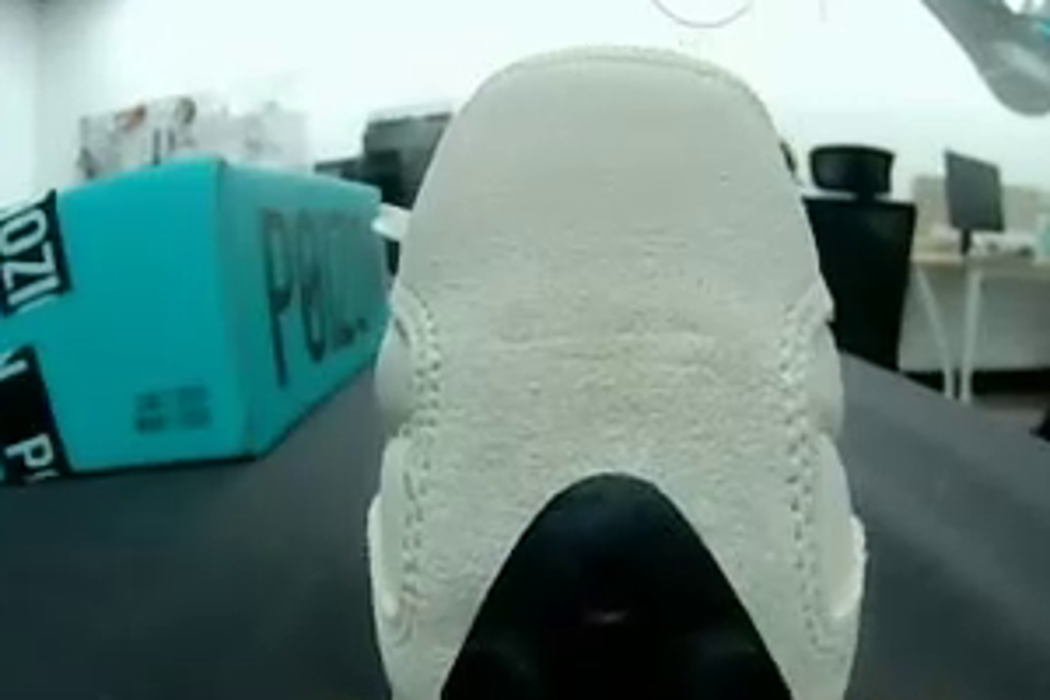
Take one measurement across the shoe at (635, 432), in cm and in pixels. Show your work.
Actual size ≈ 6.3 cm
Edge pixels: (385, 436), (833, 430)
Size in the image = √((833 − 385)² + (436 − 430)²) = 448 px
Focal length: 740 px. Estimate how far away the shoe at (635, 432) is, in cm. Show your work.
Depth = focal length × actual size / size in the image = 740 × 6.3 / 448 = 10.4 cm
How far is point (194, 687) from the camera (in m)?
0.161
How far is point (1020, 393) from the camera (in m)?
3.520
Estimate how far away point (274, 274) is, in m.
0.385
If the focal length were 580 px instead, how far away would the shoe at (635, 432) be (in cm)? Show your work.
Depth = focal length × actual size / size in the image = 580 × 6.3 / 448 = 8.2 cm
